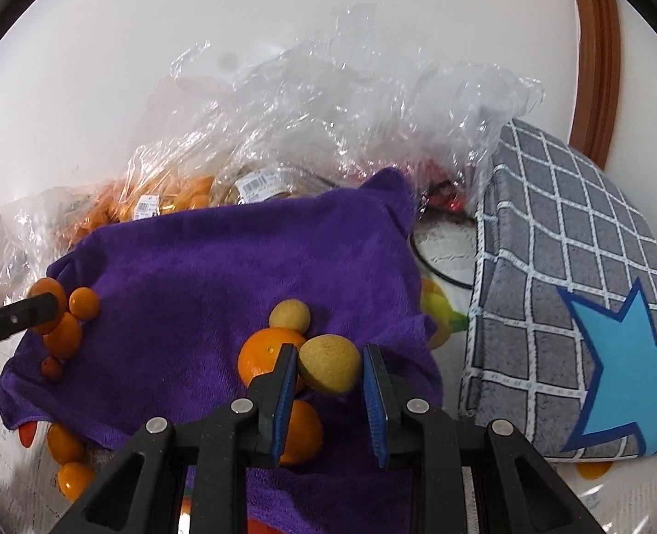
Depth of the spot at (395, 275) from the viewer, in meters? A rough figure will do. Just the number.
0.17
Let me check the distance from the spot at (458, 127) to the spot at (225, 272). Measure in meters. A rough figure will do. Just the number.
0.22
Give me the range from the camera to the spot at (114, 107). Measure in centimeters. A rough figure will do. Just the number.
30
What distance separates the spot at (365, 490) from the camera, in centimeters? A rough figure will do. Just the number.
8
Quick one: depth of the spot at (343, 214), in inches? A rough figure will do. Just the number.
9
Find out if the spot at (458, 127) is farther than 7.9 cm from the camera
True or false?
true
